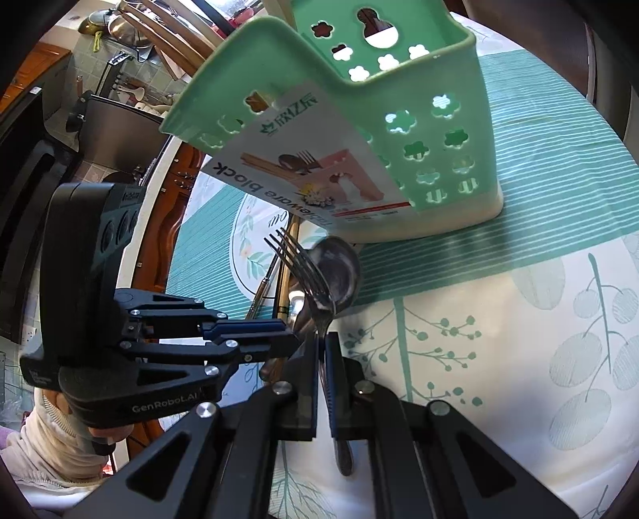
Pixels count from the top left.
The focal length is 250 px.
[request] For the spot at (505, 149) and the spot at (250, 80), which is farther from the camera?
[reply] The spot at (505, 149), it's more distant.
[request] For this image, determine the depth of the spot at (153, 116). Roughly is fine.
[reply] 624 millimeters, roughly.
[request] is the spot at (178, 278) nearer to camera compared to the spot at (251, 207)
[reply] no
